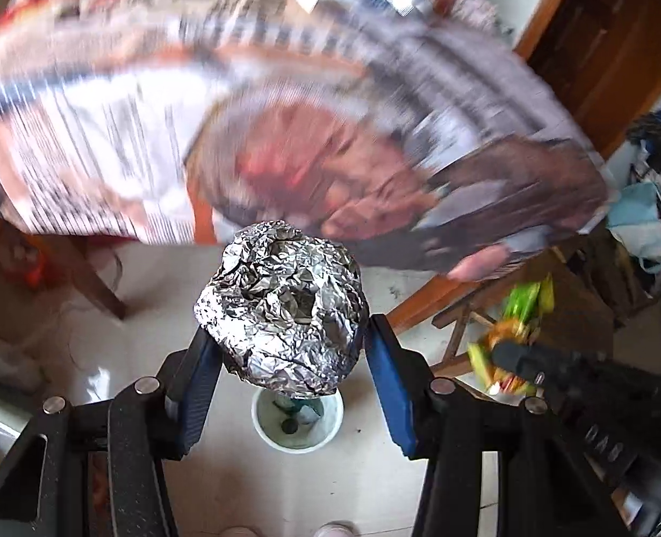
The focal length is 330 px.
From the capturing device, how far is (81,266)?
0.503 metres

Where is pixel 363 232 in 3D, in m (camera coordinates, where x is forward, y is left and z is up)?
(0.304, -0.031, 0.033)

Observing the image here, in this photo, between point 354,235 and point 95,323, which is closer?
point 354,235

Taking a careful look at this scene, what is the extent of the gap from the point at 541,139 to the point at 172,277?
0.872 meters

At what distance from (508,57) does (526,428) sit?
1.643 feet

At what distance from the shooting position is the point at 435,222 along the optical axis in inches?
11.45

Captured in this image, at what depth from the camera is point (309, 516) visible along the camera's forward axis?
651mm

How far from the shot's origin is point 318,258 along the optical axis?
0.356 feet

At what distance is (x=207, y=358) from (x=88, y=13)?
0.351m

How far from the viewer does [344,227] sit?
0.298 meters

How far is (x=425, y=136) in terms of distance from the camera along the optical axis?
0.202 metres

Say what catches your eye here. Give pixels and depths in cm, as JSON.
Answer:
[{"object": "table", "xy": [242, 109], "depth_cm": 18.0}, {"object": "crumpled foil ball", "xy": [282, 310], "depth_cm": 9.8}, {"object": "small white bin", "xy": [298, 423], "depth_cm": 71.8}]

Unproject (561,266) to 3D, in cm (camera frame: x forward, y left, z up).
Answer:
(59.5, -51.1, -0.8)

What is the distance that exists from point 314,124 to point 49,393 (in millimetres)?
919

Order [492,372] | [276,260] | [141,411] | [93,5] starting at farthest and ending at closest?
[93,5] → [492,372] → [276,260] → [141,411]

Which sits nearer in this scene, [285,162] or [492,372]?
[492,372]

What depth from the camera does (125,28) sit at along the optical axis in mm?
177

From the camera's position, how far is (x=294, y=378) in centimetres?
9.6
